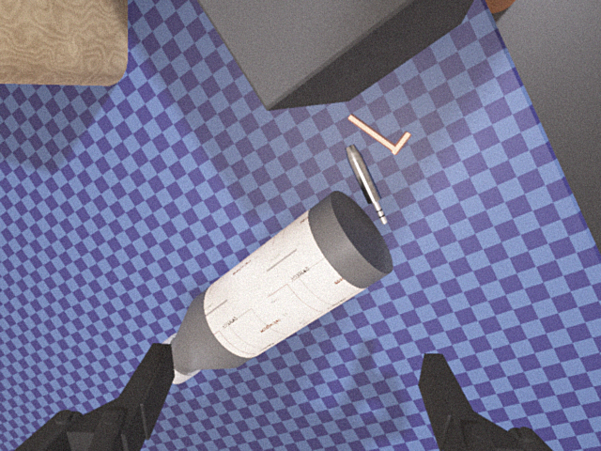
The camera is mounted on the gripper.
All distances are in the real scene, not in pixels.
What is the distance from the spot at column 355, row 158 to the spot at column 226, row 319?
About 11 cm.
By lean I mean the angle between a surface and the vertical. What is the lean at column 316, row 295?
About 68°.
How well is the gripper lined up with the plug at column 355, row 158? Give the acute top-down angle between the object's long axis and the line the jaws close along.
About 61°.
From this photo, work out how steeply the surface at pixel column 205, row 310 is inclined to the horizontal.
About 43°.
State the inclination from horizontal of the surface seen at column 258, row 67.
About 0°.
